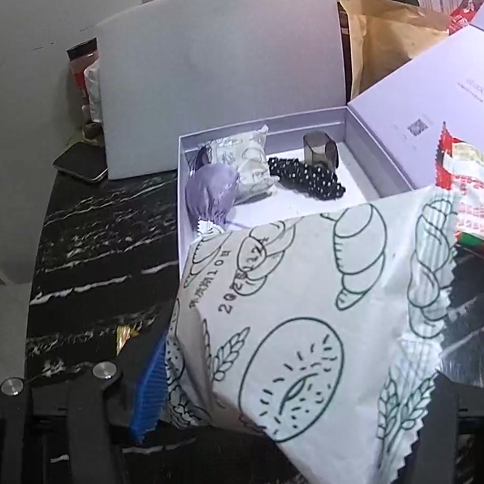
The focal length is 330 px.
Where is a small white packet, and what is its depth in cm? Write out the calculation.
Pixel: (243, 160)
Opposite edges: (236, 134), (255, 196)
Size in the image = sqrt((255 - 236)**2 + (196 - 134)**2) = 65 px
True size ~ 7.7 cm
Distance = focal length * true size / size in the image = 330 * 7.7 / 65 = 39.1 cm
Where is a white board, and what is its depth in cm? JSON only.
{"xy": [224, 71], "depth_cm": 39.2}
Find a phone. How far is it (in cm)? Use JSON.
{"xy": [81, 163], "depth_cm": 47.7}
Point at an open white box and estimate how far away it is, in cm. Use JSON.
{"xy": [354, 182], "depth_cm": 38.6}
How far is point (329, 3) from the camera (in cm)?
34.1
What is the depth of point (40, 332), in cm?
28.3
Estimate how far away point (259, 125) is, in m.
0.406
